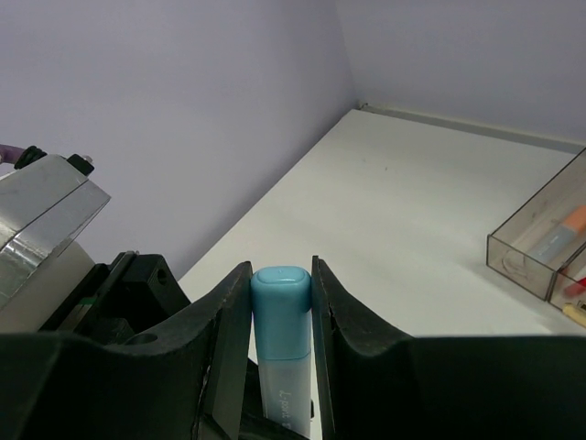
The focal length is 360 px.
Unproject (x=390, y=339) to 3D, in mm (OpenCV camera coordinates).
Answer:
(19, 23, 71)

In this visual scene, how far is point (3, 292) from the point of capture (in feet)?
0.316

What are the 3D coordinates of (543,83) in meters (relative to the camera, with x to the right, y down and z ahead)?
(0.378, -0.211, 0.544)

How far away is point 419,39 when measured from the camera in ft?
2.073

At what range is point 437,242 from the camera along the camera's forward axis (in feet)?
1.708

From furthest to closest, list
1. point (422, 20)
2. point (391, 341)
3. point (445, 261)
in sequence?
1. point (422, 20)
2. point (445, 261)
3. point (391, 341)

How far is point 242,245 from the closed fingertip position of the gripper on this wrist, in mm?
507

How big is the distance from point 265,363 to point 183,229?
1.752 feet

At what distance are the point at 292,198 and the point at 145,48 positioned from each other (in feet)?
1.109

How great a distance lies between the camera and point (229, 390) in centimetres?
8.9

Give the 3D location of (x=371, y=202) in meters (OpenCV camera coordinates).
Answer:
(0.130, -0.035, 0.613)

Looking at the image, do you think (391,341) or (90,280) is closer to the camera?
(391,341)

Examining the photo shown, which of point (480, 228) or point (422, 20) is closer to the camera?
point (480, 228)

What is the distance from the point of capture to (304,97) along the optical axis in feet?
2.393

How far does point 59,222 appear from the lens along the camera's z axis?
10.8cm

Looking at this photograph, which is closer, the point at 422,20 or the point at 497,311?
the point at 497,311

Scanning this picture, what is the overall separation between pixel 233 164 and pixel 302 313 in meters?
0.562

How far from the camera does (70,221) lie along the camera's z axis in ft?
0.363

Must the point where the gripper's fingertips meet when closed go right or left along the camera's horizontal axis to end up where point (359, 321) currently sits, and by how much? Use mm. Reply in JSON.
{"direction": "right", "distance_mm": 20}

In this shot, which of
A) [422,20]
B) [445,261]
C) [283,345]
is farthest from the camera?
[422,20]

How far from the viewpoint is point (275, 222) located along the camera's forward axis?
0.658 metres

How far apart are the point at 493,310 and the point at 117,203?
1.788ft

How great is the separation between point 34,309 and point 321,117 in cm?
72.0

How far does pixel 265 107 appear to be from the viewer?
0.675m

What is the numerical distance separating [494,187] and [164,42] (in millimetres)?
535

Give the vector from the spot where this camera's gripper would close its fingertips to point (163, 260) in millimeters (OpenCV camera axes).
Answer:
(-58, -1, 25)

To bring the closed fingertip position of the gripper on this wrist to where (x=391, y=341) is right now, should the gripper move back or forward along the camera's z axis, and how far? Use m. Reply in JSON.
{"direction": "back", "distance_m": 0.079}
